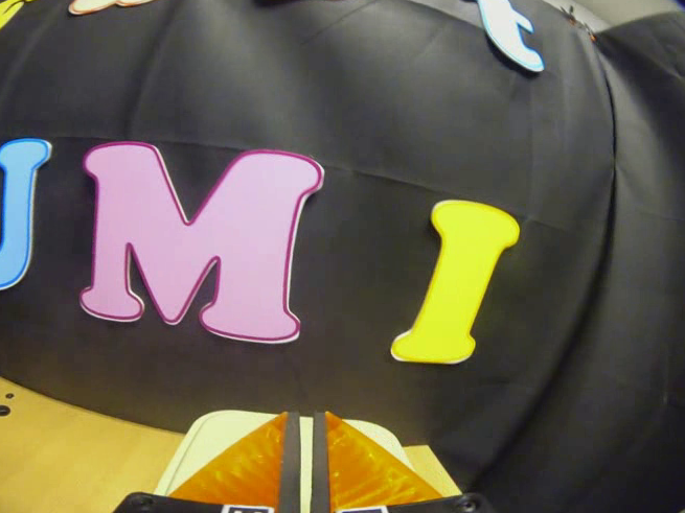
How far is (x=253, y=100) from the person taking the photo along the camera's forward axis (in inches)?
15.97

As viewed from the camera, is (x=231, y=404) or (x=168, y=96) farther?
(x=231, y=404)

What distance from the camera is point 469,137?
0.464 metres

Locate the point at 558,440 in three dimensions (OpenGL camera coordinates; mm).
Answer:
(469, -417, -483)

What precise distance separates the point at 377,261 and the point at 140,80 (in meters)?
0.470

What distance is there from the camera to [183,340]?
0.454 metres

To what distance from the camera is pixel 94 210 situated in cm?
38.2

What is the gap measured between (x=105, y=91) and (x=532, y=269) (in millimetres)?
767

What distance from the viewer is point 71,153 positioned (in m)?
0.355

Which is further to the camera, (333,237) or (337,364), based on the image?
(337,364)

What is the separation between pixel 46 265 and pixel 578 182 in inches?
37.71

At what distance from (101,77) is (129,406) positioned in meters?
0.685

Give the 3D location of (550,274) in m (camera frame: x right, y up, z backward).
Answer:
(0.384, -0.030, -0.529)

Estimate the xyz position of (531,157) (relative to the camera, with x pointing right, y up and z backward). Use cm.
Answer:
(32.9, 19.6, -48.8)

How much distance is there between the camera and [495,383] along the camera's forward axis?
1.877 ft

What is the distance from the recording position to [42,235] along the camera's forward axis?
1.202 ft

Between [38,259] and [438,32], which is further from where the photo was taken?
[438,32]

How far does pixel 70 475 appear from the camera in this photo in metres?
0.301

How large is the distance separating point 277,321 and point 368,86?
1.349 ft

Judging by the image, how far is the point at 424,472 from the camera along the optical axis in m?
0.548

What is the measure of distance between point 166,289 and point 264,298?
0.143 meters
